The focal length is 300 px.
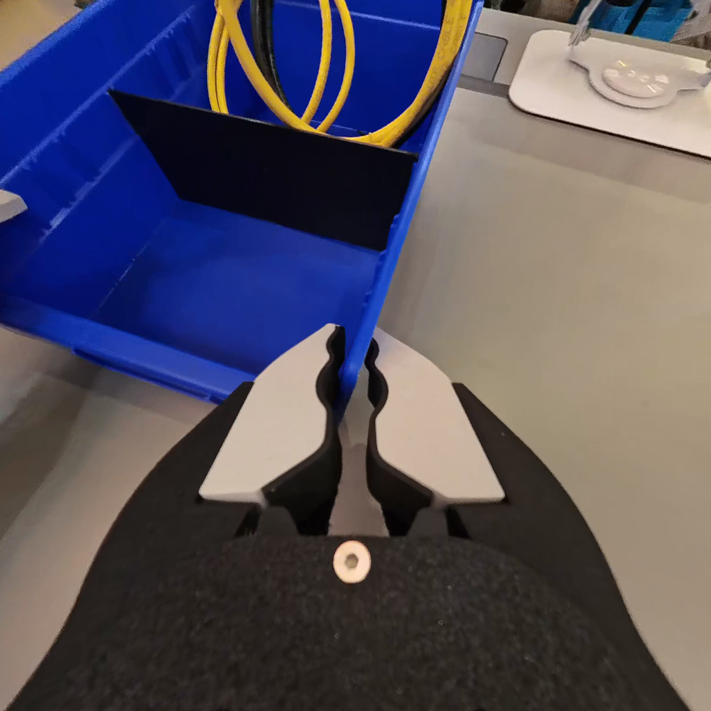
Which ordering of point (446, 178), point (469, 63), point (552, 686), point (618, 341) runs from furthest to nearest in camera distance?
point (469, 63), point (446, 178), point (618, 341), point (552, 686)

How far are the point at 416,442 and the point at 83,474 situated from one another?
204mm

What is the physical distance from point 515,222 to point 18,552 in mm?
390

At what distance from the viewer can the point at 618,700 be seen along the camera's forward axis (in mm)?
37

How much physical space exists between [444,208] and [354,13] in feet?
0.494

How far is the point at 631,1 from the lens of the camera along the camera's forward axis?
123.8cm

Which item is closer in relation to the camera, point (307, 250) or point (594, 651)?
point (594, 651)

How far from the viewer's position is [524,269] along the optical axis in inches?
9.05

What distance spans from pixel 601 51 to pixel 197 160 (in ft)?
1.477

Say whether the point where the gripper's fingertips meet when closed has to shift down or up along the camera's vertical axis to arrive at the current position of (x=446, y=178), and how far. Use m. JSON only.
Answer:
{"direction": "up", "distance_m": 0.148}

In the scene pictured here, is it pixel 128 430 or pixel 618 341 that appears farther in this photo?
pixel 618 341

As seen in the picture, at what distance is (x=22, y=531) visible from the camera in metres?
0.162

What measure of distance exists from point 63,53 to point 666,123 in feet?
1.584

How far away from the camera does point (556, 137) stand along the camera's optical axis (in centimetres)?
28.8

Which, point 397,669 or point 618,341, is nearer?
point 397,669

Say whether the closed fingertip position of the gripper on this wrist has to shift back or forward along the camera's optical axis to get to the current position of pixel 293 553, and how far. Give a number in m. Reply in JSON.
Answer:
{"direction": "back", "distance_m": 0.093}

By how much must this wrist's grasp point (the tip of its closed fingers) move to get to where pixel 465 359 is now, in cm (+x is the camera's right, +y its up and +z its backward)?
(7.4, -1.3, -5.9)

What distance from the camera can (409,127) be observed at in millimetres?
175

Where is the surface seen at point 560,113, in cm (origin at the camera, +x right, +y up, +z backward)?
(20.3, 24.0, -29.5)

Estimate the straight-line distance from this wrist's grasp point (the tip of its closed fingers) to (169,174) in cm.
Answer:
20.7

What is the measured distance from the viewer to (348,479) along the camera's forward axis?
0.173m

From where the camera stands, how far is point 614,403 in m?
0.191

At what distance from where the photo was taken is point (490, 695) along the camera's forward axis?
37 mm

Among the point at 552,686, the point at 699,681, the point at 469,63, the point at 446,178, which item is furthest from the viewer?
the point at 469,63

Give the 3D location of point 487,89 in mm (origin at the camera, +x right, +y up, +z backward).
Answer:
(141, 282, -317)

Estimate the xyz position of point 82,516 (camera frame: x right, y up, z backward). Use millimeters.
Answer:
(-151, -89, -165)

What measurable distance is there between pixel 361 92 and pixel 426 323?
0.212m
